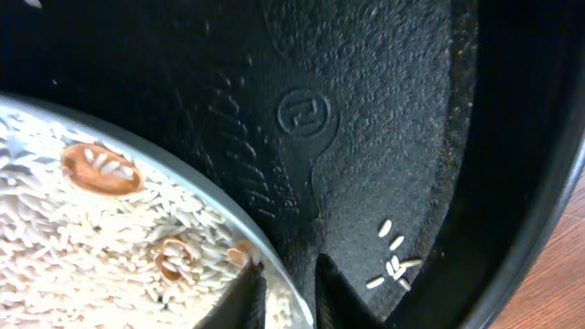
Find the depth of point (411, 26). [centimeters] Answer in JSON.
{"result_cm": 7.1}
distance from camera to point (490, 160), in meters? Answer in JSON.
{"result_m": 0.086}
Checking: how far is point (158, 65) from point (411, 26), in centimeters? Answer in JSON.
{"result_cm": 6.3}
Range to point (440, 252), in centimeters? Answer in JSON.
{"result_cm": 10.4}
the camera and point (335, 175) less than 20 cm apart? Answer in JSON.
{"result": true}
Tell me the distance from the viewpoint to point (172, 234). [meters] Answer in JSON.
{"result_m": 0.083}
